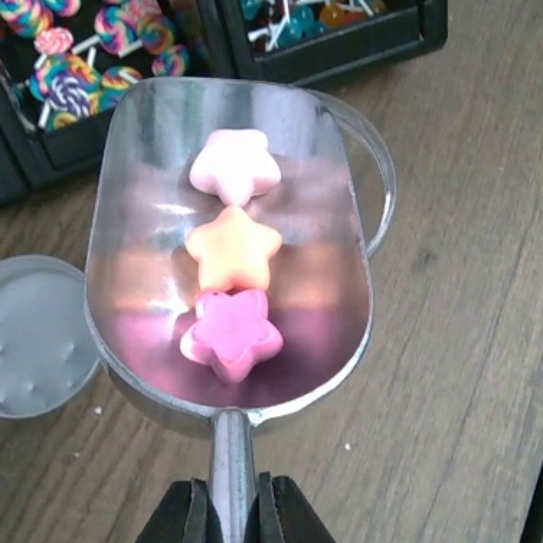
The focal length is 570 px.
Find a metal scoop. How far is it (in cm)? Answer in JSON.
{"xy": [143, 291], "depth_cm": 11.6}
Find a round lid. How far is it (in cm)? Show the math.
Position in the image: (18, 342)
Endpoints: (2, 261), (31, 416)
Size in pixels = √((31 - 2)² + (416 - 261)²) = 158 px
Real size ≈ 8.7 cm
Distance from the camera = focal length · real size / size in pixels = 570 · 8.7 / 158 = 31.4 cm
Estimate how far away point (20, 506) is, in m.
0.283
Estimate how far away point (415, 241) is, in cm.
31.2
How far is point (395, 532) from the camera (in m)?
0.272
